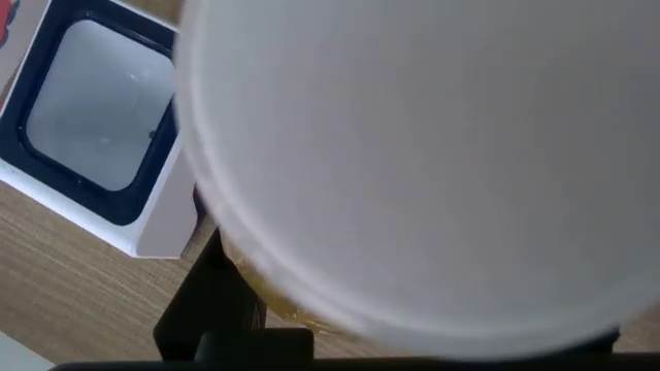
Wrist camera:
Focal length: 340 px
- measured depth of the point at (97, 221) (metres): 0.14
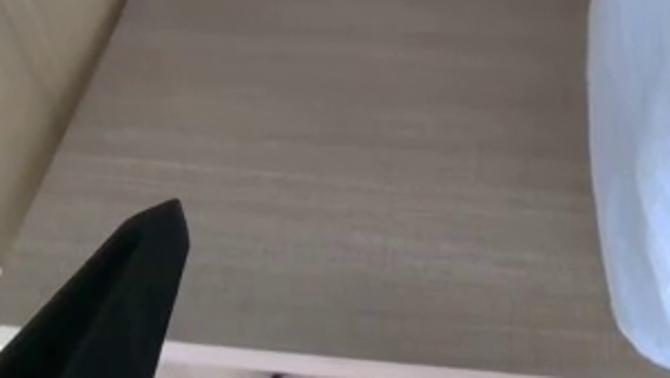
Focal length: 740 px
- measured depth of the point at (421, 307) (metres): 0.42
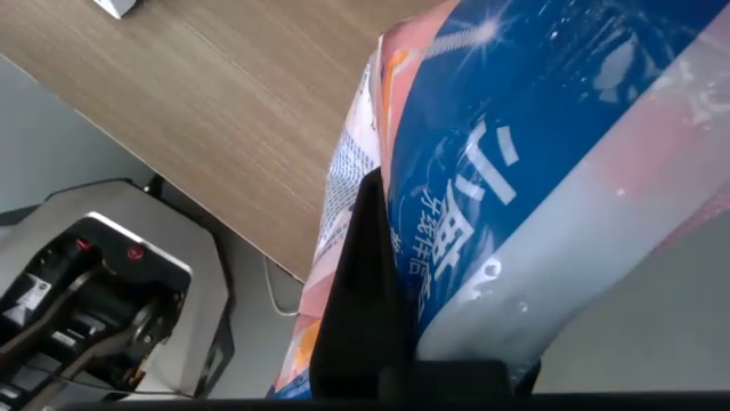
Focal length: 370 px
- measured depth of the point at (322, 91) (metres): 0.38
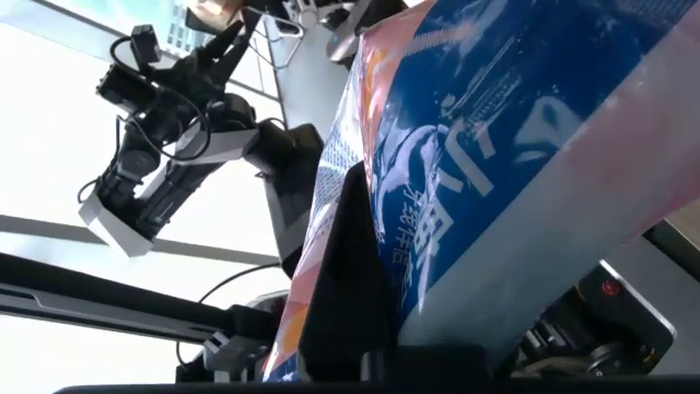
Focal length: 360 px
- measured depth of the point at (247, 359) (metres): 0.42
